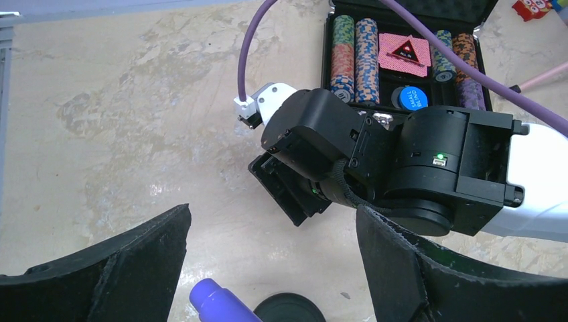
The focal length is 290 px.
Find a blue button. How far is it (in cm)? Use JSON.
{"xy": [412, 98], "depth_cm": 49.5}
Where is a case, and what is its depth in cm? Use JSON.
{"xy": [456, 16], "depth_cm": 54.5}
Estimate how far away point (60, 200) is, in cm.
40.3
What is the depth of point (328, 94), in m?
0.204
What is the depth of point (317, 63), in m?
0.532
